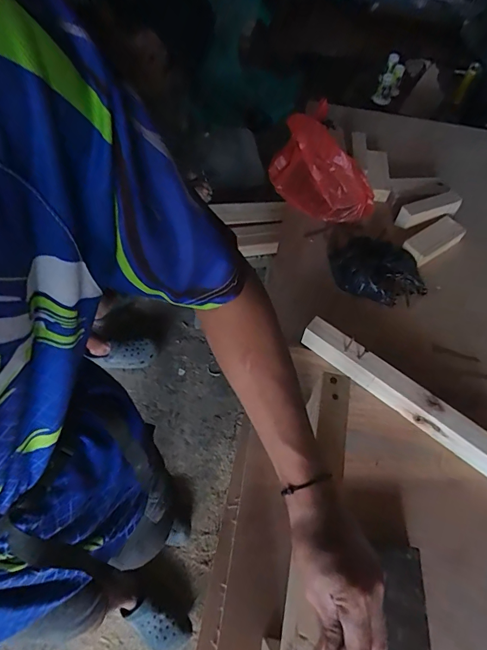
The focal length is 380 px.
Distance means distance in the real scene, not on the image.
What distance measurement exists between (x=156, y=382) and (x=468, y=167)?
1256mm

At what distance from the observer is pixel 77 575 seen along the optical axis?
0.506 meters

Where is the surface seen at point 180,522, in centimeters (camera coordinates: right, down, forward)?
(-20.1, 62.8, 120.4)

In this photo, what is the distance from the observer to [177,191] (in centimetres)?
27.8

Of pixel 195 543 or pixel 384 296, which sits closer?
pixel 384 296

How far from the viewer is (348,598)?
0.303m

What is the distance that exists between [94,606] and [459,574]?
1.991 ft

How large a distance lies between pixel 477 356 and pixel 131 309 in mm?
1396

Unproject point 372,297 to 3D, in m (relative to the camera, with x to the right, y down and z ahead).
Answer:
(0.266, -0.055, 0.784)

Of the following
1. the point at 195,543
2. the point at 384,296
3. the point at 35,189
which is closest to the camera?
the point at 35,189

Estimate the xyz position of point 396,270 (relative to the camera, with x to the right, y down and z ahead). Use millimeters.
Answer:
(320, -113, 799)

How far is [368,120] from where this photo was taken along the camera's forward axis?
1054 millimetres

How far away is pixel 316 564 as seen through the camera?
1.066 feet

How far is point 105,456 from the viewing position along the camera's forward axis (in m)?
0.444

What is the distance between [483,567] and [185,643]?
3.095ft

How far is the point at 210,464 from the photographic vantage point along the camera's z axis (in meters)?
1.395

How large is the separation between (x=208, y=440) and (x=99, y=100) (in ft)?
4.423

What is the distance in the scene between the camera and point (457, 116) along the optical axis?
1536 mm

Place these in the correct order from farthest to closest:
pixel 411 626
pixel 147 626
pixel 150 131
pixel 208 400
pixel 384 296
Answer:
1. pixel 208 400
2. pixel 147 626
3. pixel 384 296
4. pixel 411 626
5. pixel 150 131

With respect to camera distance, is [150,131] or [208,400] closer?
[150,131]

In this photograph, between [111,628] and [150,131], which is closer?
[150,131]

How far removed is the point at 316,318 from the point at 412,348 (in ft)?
0.692

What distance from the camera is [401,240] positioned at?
3.001ft
